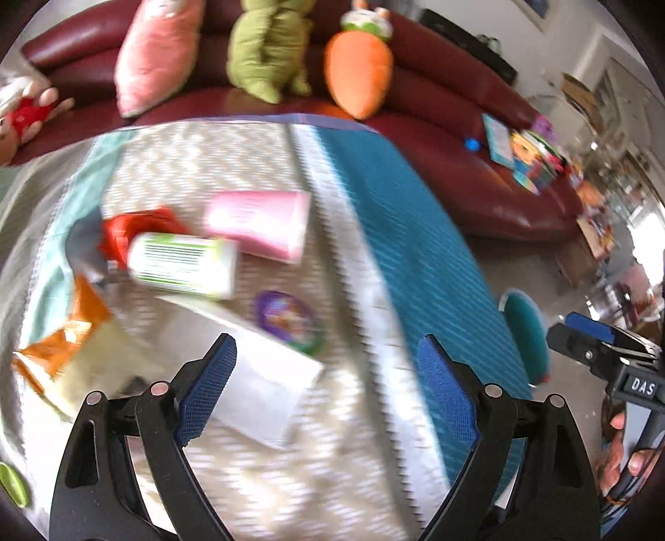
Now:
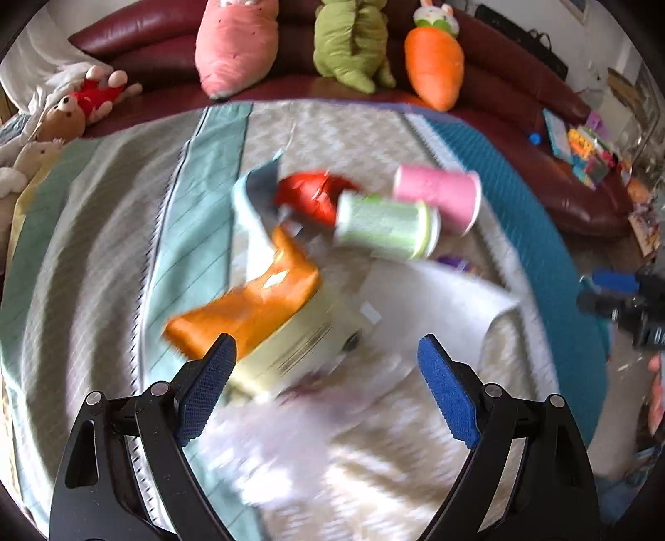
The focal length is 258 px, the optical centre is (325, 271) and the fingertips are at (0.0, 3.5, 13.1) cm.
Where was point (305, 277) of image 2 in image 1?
[85, 324]
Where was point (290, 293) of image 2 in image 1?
[74, 338]
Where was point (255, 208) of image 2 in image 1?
[70, 258]
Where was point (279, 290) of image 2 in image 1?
[69, 335]
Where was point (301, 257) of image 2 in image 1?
[92, 304]
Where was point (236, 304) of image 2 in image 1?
[54, 344]
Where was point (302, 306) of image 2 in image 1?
[81, 350]
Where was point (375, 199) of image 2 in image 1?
[167, 240]
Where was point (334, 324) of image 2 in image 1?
[108, 368]
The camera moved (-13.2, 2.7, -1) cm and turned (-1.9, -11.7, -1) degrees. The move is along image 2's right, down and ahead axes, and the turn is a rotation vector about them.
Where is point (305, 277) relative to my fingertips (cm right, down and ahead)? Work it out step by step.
Match in image 1: (85, 324)
Lens distortion: too large to triangulate
Depth ≈ 15.8 cm
Right of the camera = (x − centre x) × depth / focal length = (305 − 325) × 15.8 / 258 = -1.2 cm
Down from the camera = (y − centre y) × depth / focal length = (277 − 271) × 15.8 / 258 = 0.4 cm
Offset = (right, down, depth) − fingertips = (-1.2, 0.4, 15.8) − (0.0, 3.5, 13.1) = (-1.2, -3.1, 2.7) cm
Would closing now pinch that exact spot? no
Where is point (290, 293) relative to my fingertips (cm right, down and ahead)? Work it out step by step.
Match in image 1: (74, 338)
Lens distortion: too large to triangulate
Depth ≈ 15.2 cm
Right of the camera = (x − centre x) × depth / focal length = (290 − 325) × 15.2 / 258 = -2.1 cm
Down from the camera = (y − centre y) × depth / focal length = (293 − 271) × 15.2 / 258 = 1.3 cm
Offset = (right, down, depth) − fingertips = (-2.1, 1.3, 15.2) − (0.0, 3.5, 13.1) = (-2.1, -2.2, 2.1) cm
Would closing now pinch that exact spot? no
